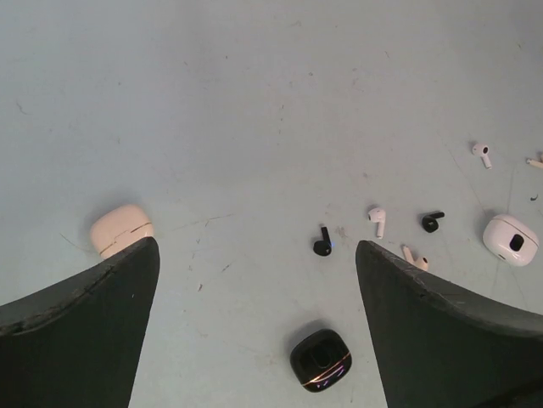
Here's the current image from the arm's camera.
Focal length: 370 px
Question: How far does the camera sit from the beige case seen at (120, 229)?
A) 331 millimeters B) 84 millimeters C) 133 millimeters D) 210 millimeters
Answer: A

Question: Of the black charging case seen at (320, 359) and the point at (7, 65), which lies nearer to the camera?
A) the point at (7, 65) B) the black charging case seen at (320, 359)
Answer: B

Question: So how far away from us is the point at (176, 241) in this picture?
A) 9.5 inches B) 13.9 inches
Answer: B

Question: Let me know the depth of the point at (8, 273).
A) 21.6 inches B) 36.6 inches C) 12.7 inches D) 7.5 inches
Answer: C

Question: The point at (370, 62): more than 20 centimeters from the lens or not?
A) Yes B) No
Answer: A

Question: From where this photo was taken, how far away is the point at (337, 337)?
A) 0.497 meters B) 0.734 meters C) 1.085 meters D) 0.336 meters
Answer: D

